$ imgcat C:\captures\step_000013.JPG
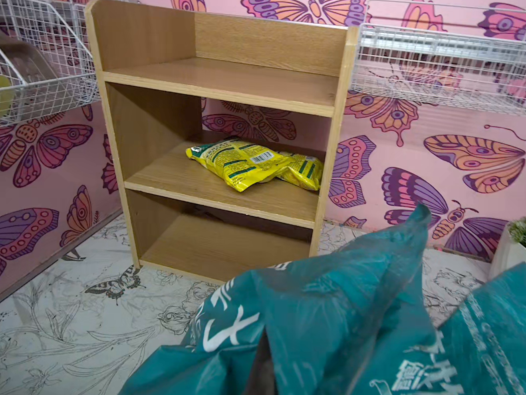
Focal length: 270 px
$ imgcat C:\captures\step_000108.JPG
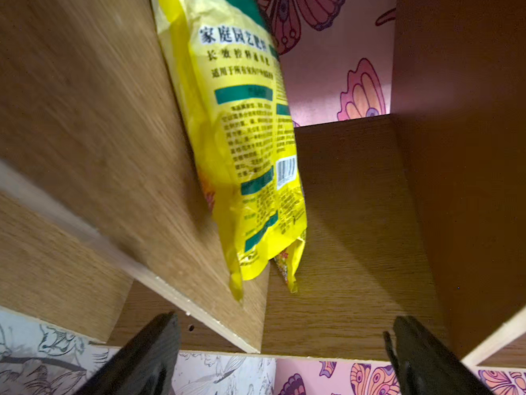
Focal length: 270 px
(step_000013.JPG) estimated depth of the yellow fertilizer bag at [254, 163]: 16.7 in.
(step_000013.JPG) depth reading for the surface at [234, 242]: 22.2 in.
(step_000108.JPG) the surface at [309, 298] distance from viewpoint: 9.0 in.
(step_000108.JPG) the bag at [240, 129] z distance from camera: 4.7 in.
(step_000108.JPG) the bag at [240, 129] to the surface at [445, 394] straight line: 4.2 in.
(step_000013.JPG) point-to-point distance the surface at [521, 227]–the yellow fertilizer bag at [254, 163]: 18.3 in.
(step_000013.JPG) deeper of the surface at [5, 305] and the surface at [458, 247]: The surface at [458, 247].
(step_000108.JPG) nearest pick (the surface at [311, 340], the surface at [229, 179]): The surface at [229, 179].
